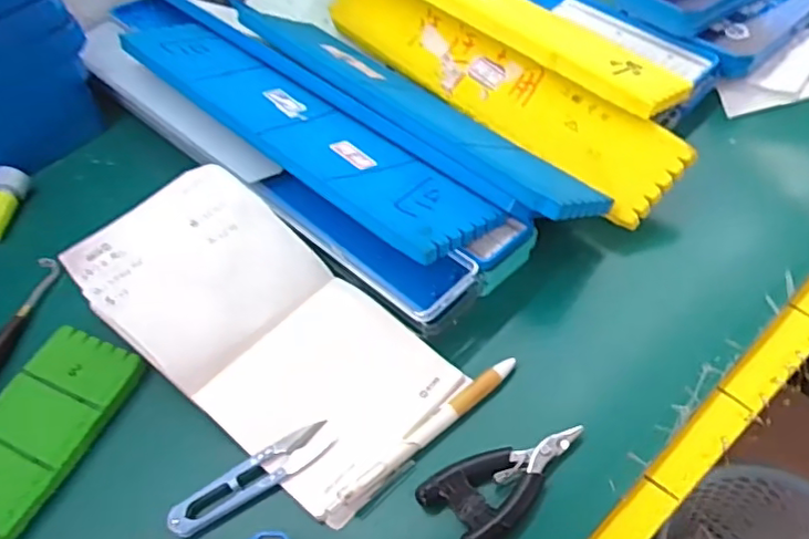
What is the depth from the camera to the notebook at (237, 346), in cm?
40.4
